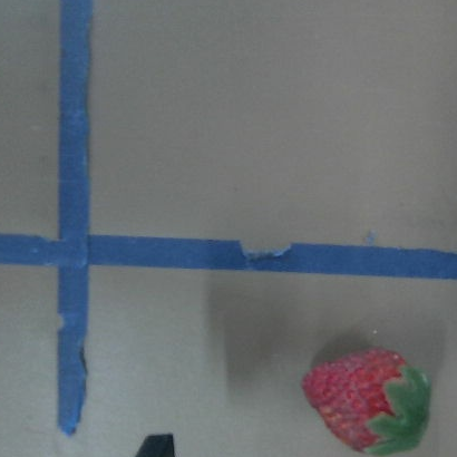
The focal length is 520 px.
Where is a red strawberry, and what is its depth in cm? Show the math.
Location: (371, 399)
Edge pixels: (325, 419), (429, 385)
Apparent size = √((429 - 325)² + (419 - 385)²) = 109 px
Real size ≈ 3.3 cm
Depth = focal length × real size / apparent size = 520 × 3.3 / 109 = 15.7 cm
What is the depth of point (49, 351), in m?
0.17
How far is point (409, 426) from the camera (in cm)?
14.8
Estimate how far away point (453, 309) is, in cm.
17.4
